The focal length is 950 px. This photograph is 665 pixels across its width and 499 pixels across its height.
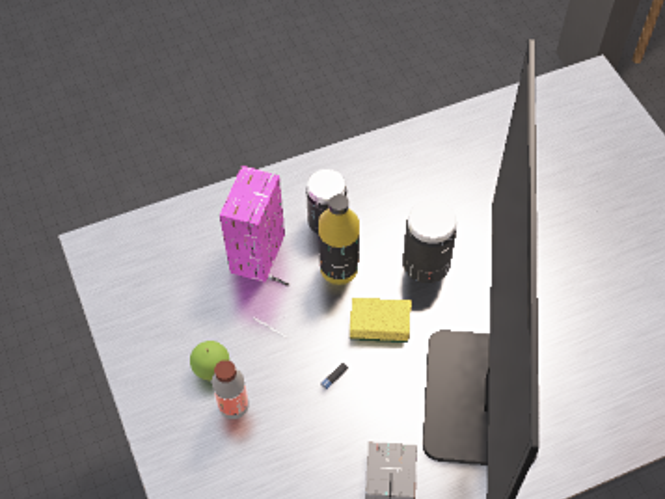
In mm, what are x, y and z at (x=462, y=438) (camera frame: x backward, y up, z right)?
(-1388, -279, 193)

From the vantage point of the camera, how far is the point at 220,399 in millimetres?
1368

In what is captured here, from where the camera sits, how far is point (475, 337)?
58.38 inches

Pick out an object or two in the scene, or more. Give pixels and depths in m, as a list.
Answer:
- bottle (339, 241): 1.450 m
- monitor (511, 337): 1.110 m
- jar (429, 241): 1.452 m
- box (392, 472): 1.340 m

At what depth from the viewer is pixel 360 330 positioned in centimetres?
146.8

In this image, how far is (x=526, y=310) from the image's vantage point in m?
1.011

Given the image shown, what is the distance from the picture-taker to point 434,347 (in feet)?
4.837

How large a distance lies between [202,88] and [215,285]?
1367 mm

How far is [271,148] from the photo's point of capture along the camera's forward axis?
2675mm

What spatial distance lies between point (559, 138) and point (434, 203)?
367 mm

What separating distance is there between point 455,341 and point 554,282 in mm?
205

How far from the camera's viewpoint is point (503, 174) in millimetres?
1344

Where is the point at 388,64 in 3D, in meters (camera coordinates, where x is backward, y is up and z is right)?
(-2.849, 0.542, 0.164)

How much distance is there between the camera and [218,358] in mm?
1421

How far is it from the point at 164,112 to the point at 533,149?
5.953 ft
